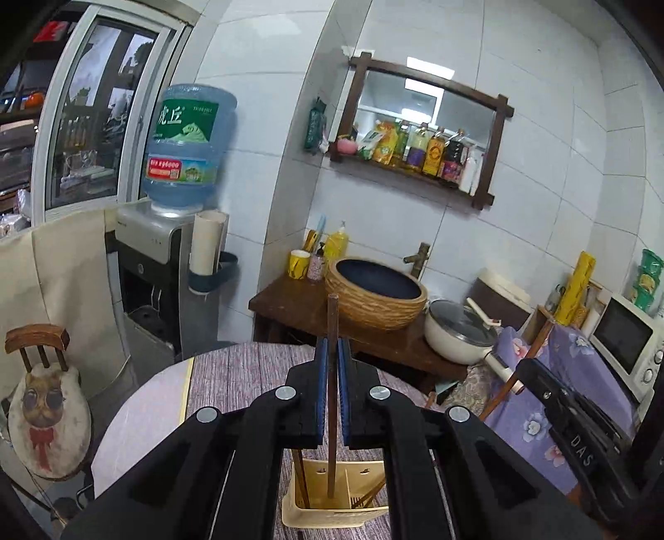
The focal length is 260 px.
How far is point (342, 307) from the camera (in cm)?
83.7
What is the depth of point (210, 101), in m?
0.526
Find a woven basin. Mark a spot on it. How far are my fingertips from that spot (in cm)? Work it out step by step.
Where the fingertips would meet: at (332, 345), depth ≈ 13.1 cm
Woven basin: at (372, 306), depth ≈ 77.8 cm
Ahead = object depth - fingertip depth = 77.8 - 13.1 = 64.7 cm
Right of the fingertips ≈ 12.3 cm
Down from the fingertips ≈ 5.1 cm
Straight-line distance = sqrt(ahead^2 + right^2 + down^2) = sqrt(64.7^2 + 12.3^2 + 5.1^2) = 66.1 cm
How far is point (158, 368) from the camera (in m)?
0.773
